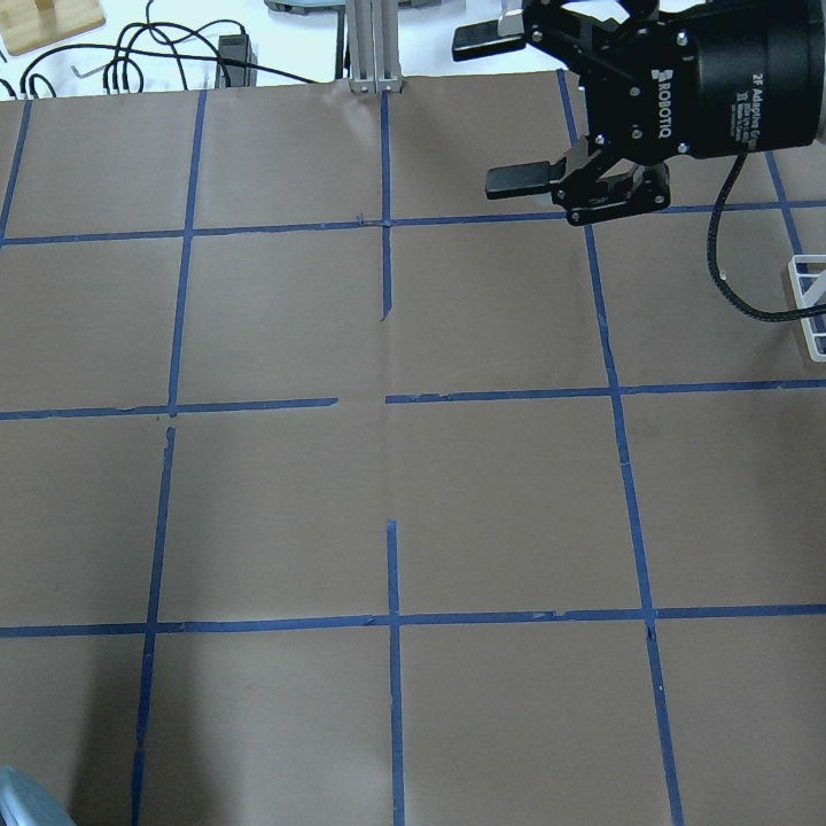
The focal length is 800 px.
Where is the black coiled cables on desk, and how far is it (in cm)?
(223, 41), 121.4 cm
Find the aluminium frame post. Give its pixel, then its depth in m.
(373, 36), 0.988 m
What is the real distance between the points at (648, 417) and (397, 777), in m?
0.447
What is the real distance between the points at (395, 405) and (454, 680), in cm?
29.3
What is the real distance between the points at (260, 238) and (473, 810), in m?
0.669
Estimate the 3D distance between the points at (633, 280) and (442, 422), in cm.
28.9
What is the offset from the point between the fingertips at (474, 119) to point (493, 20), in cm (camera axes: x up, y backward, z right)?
3.2, 5.0, 0.3
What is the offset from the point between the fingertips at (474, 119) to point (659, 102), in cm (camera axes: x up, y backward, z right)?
-0.6, 4.2, 9.0
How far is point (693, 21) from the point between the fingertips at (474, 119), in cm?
12.1
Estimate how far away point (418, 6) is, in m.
1.229
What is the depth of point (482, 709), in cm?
74.5
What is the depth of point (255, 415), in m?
0.882
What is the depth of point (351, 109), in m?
1.055
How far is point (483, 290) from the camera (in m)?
0.939
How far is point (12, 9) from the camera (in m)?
1.273
